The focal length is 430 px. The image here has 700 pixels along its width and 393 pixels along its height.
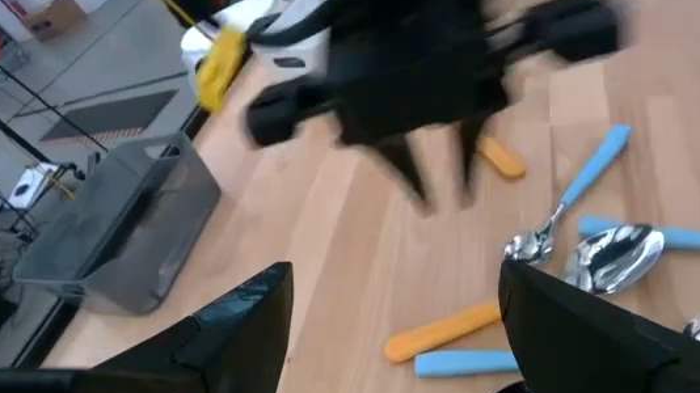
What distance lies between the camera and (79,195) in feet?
1.596

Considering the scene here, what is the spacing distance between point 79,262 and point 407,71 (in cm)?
48.7

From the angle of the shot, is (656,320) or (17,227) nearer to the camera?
(656,320)

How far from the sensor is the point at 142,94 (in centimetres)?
333.2

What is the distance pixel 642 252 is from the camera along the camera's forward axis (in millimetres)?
256

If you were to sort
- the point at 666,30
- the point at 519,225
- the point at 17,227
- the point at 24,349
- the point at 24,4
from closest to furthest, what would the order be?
1. the point at 519,225
2. the point at 666,30
3. the point at 24,349
4. the point at 17,227
5. the point at 24,4

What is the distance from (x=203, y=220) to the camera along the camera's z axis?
48.6 cm

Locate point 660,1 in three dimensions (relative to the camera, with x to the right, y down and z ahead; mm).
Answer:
(317, -199, 435)

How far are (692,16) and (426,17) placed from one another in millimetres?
410

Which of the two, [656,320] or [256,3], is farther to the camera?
[256,3]

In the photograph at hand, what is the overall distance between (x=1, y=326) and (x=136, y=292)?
2258 mm

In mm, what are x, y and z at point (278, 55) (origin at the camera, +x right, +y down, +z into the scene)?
(-90, -178, 541)

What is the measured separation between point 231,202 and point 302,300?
0.188 meters

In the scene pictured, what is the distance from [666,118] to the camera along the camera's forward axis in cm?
33.9

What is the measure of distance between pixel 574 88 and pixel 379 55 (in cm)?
33.0

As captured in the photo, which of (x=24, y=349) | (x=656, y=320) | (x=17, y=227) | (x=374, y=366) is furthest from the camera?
(x=17, y=227)

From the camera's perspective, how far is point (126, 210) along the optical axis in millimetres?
536

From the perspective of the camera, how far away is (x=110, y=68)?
13.355 ft

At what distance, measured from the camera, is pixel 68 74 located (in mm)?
4518

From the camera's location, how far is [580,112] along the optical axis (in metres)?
0.380

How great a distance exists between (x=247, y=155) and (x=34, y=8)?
6.135 meters

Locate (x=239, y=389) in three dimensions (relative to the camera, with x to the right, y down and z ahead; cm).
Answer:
(-1.9, 3.3, 7.1)

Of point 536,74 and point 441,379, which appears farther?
point 536,74
